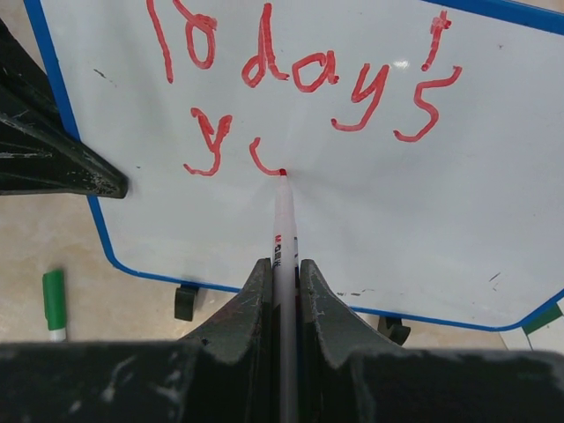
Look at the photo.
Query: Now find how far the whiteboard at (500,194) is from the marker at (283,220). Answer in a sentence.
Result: I get 10.9 cm.
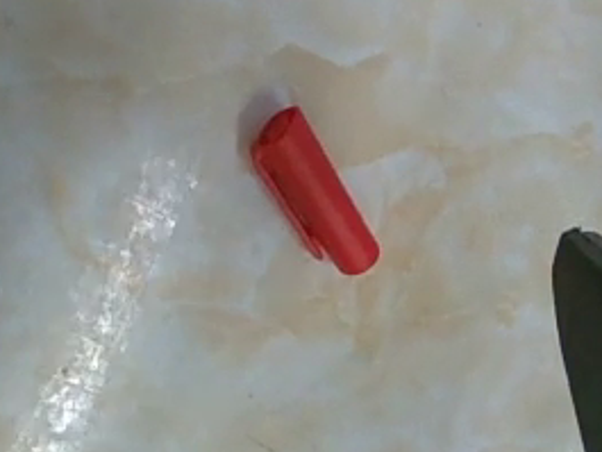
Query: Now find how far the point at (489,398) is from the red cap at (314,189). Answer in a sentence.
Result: I get 9.1 cm.
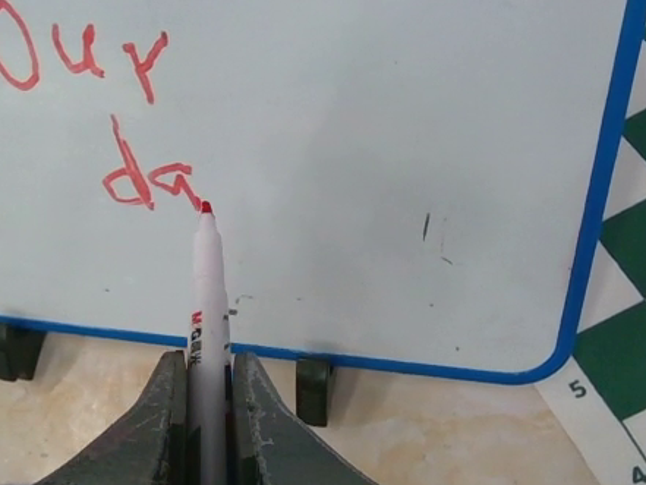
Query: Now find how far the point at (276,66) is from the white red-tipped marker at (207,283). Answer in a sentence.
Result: I get 8.5 cm.
